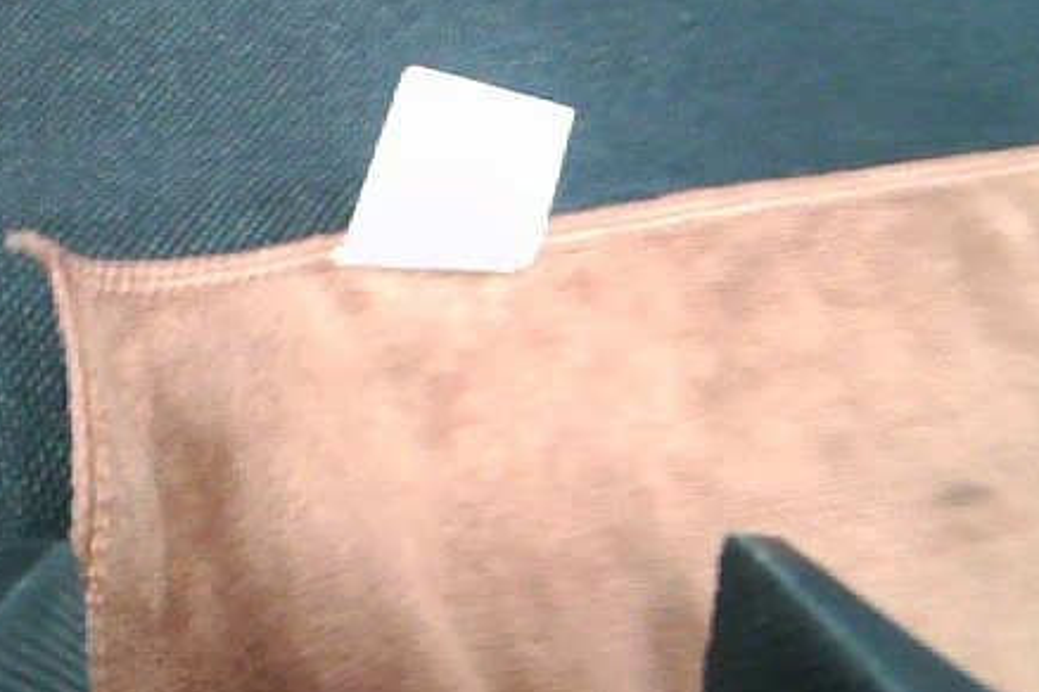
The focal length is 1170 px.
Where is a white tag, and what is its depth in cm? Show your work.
Location: (456, 174)
Edge pixels: (370, 161), (548, 210)
Size in pixels = √((548 - 370)² + (210 - 161)²) = 185 px
True size ≈ 3.2 cm
Distance from the camera = focal length · true size / size in pixels = 1170 · 3.2 / 185 = 20.2 cm
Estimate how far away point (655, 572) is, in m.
0.17
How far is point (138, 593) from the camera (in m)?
0.16
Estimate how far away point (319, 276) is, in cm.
18.9
